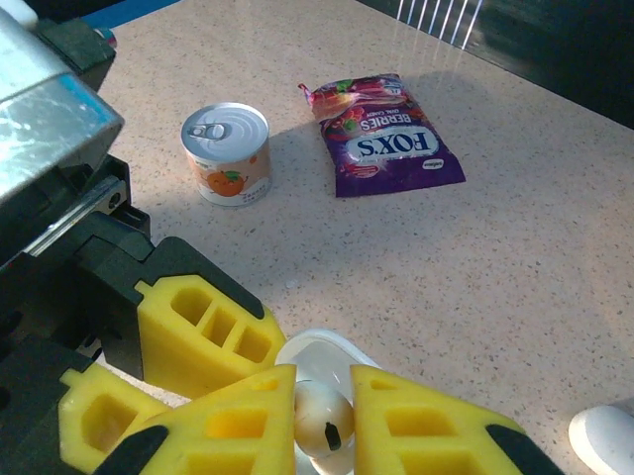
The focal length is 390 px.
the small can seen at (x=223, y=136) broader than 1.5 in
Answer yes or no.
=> Yes.
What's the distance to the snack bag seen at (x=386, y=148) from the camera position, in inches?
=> The depth is 14.6 in.
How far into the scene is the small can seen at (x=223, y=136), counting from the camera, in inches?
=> The depth is 13.1 in.
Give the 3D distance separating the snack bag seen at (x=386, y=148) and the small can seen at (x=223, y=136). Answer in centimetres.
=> roughly 15.2 cm
